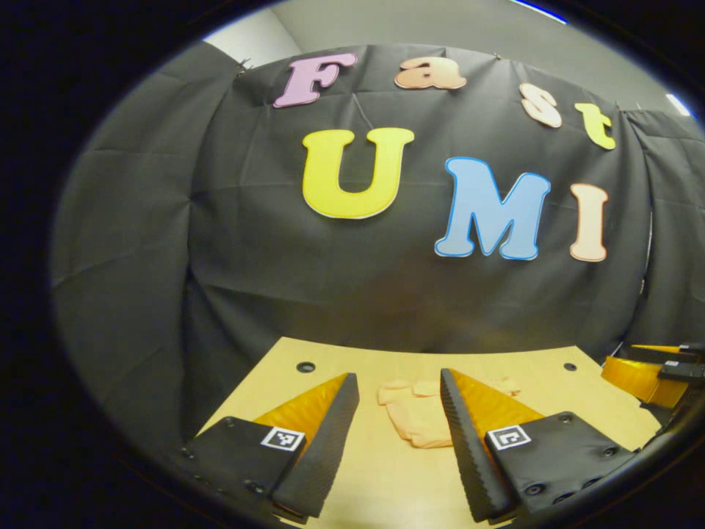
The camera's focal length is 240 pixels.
Let me know the depth of the point at (261, 276). Measure in meters.
roughly 0.800 meters
Is the gap between the camera and the point at (249, 171) smaller than 1.3 meters? Return a boolean.
true
I need the actual distance from the point at (570, 392) to the point at (249, 171), not the on-screen one. Measure in meters.
roughly 1.389 meters
Which has the larger depth value, the point at (452, 364) or the point at (225, 232)?
the point at (225, 232)
Estimate the true distance between the point at (230, 346) and the point at (528, 131). Measure in meters.
roughly 1.542 meters
Where along the depth axis is the point at (528, 131), counting from the camera, in meters?
roughly 0.536 meters
Range to the point at (570, 392), in meters?
roughly 0.364 meters
